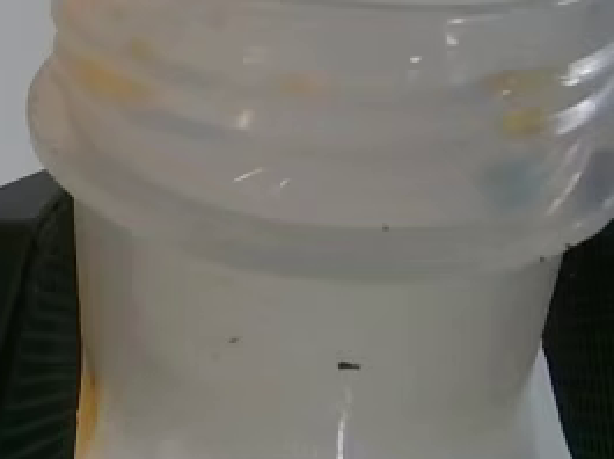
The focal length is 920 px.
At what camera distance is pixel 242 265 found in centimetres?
7.2

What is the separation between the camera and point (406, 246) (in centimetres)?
7.2

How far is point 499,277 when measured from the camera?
0.076 metres

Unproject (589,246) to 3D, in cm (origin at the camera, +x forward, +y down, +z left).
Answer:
(8.4, 0.1, -2.4)

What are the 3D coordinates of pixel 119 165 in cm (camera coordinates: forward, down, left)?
(7.4, -0.5, 1.6)

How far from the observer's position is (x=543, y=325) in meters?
0.091

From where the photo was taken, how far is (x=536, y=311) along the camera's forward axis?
0.284 ft

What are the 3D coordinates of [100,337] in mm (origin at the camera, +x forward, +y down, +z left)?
(84, 10, 19)

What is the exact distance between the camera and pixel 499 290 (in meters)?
0.078

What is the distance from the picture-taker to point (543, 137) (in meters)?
0.077

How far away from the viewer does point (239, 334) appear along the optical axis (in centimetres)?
7.7

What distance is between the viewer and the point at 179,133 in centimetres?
7.3
